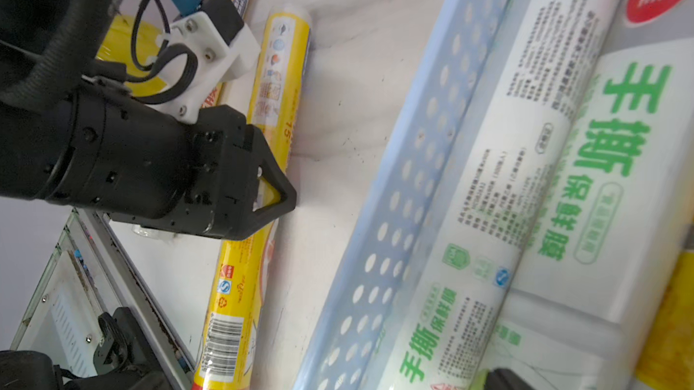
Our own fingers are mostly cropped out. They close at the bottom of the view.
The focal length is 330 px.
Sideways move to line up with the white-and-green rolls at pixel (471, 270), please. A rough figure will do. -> Something like 0.07 m right.
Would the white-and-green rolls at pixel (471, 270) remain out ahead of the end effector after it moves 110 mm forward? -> No
